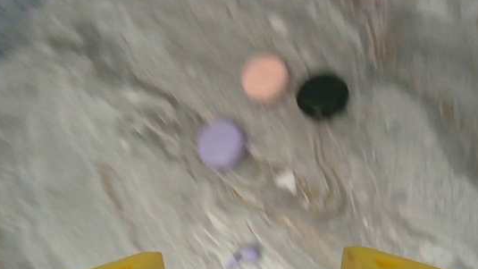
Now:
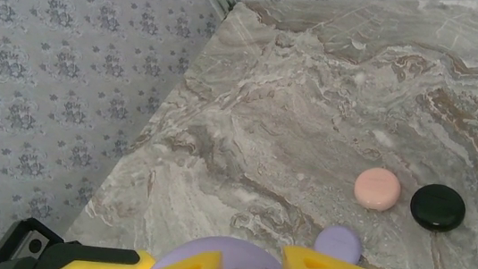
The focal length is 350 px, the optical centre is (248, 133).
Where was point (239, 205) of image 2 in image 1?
[125, 106]
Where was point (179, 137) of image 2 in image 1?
[64, 35]
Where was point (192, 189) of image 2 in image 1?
[78, 92]
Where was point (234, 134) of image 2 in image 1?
[124, 29]
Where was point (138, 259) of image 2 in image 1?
moved
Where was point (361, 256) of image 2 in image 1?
[245, 151]
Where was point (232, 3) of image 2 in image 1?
out of view
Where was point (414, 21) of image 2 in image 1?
out of view
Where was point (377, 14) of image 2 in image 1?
out of view
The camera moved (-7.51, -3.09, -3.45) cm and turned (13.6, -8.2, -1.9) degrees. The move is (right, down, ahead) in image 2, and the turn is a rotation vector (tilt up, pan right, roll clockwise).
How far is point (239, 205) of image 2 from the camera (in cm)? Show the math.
Same point in image 1: (125, 106)
Lens distortion: small
With the camera's turn undone = (125, 106) rotated by (-13.6, 8.2, 1.9) degrees = (178, 186)
Shift in x = 178 - 239 = -61 px
Pixels from centre = 178 - 248 = -70 px
Depth = (focal length * move right - pixels from centre * move ahead) / shift = (350 * (-7.51) - (-70) * (-3.45)) / (-61) = (-2628.5 - 241.5) / (-61) = -2870 / (-61) = 47.0 cm
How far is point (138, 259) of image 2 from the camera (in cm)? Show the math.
Same point in image 1: it moved, so can't triangulate
Estimated depth: about 12.7 cm
